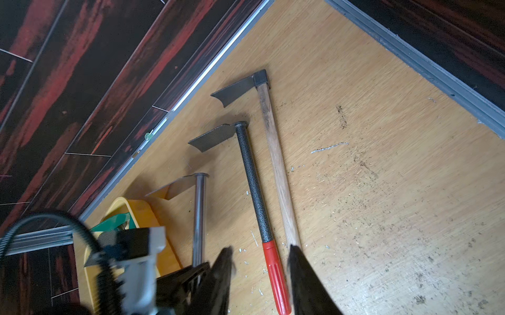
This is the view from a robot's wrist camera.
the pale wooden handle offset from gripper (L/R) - Right by 3.1 centimeters.
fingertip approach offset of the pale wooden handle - 26.9 centimeters.
